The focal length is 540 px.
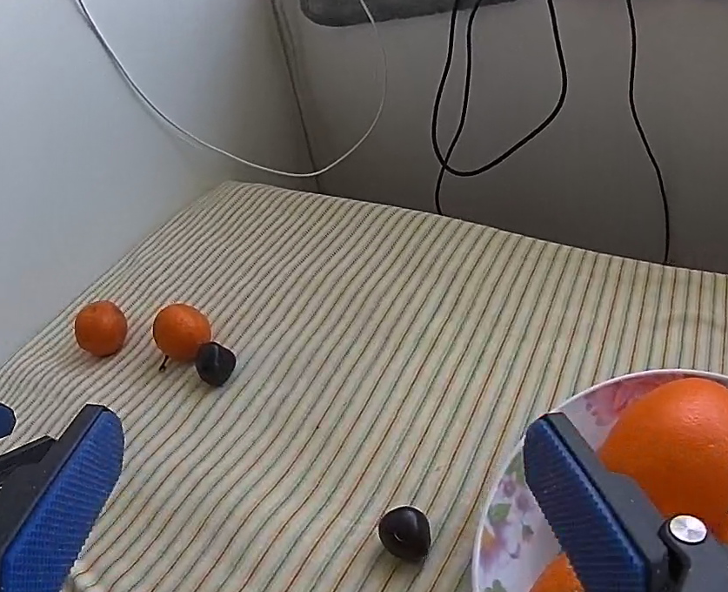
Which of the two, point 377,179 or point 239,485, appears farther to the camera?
point 377,179

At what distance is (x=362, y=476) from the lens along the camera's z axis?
252 millimetres

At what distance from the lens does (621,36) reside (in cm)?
35.7

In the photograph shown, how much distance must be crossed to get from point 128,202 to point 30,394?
0.630 ft

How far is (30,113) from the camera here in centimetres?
32.8

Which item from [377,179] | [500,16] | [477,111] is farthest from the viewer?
[377,179]

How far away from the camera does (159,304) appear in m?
0.380

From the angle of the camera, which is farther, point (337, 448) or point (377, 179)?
point (377, 179)

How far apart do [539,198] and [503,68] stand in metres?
0.131

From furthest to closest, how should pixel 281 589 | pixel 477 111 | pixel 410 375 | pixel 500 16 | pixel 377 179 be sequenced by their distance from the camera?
pixel 377 179 → pixel 477 111 → pixel 500 16 → pixel 410 375 → pixel 281 589

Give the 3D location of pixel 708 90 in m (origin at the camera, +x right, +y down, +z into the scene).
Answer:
(0.284, -0.160, 0.347)

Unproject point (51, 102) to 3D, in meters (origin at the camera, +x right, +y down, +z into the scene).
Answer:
(-0.238, -0.147, 0.341)

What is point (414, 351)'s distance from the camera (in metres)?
0.307

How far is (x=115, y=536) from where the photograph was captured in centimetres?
23.5

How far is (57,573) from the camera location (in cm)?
7.2

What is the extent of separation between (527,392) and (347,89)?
0.385 meters

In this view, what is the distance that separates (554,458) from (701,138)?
40.6 centimetres

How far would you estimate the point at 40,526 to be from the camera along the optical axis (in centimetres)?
6.9

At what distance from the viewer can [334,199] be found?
0.444 m

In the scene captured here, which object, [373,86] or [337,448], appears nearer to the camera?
[337,448]

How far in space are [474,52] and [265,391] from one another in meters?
0.334

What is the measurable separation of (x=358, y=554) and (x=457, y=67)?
0.400 meters

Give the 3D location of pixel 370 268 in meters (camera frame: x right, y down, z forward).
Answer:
(0.005, -0.019, 0.370)
